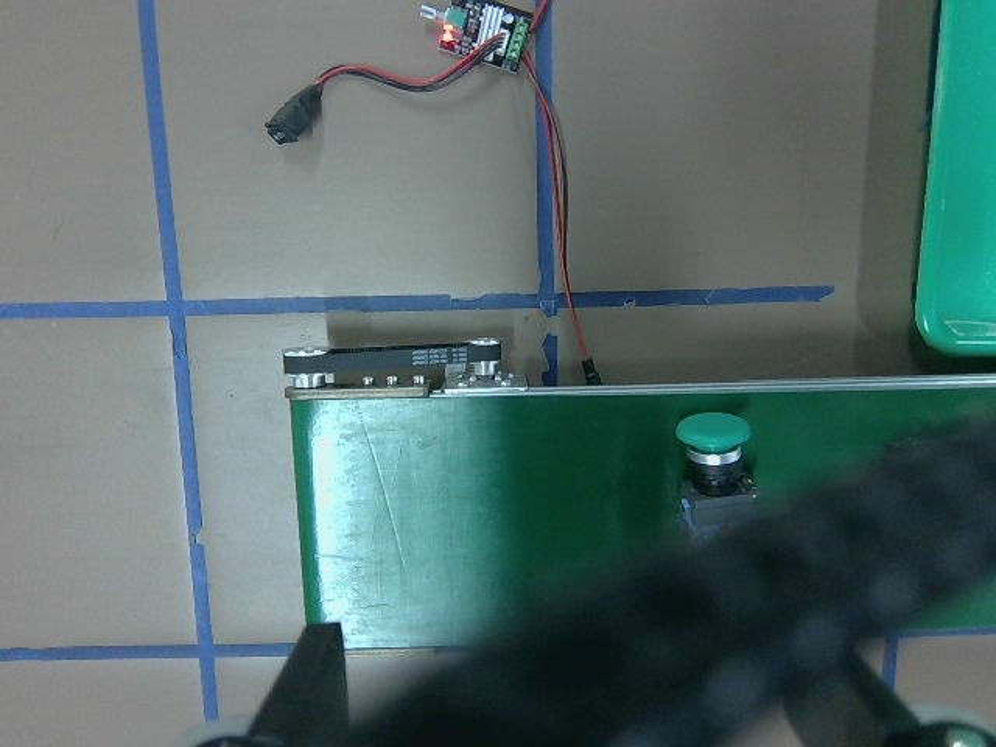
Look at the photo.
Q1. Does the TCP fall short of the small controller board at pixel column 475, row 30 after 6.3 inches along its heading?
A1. yes

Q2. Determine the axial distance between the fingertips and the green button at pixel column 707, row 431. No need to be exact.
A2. 9 inches

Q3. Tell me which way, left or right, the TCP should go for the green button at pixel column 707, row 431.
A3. right

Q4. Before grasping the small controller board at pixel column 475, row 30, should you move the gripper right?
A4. no

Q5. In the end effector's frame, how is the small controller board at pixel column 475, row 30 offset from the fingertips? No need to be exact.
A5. left by 1 inch; up by 9 inches; forward by 12 inches

